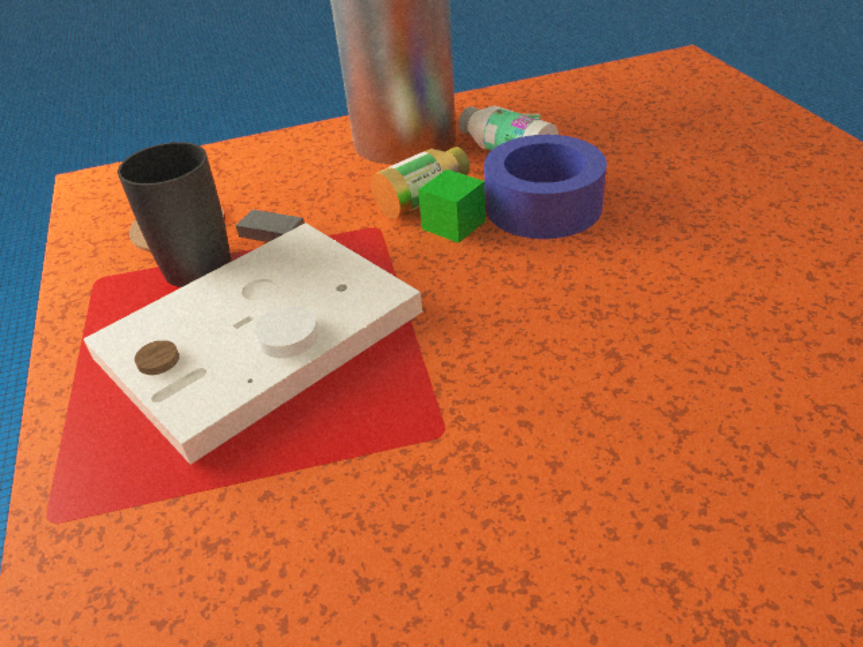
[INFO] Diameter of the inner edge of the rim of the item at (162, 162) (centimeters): 7
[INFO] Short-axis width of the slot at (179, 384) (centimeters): 1
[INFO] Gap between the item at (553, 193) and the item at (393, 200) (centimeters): 3
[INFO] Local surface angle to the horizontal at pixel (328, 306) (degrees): 0
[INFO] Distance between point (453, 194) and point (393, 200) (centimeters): 7
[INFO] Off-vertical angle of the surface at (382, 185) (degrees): 1
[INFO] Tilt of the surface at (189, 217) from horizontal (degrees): 88
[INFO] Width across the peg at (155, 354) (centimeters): 3
